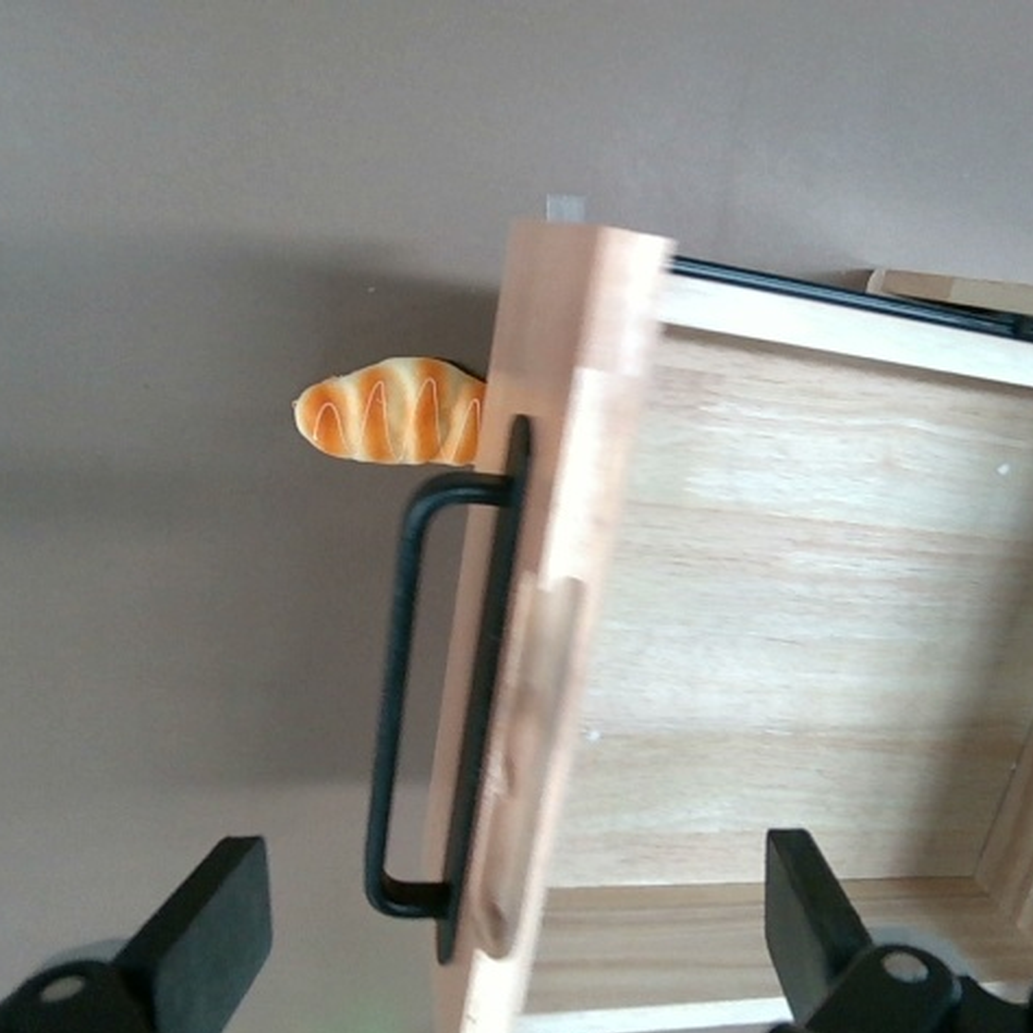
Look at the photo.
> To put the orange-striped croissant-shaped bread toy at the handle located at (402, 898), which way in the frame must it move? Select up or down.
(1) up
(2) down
(2)
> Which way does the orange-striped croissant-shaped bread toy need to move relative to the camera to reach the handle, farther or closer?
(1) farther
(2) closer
(2)
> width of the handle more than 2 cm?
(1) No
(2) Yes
(2)
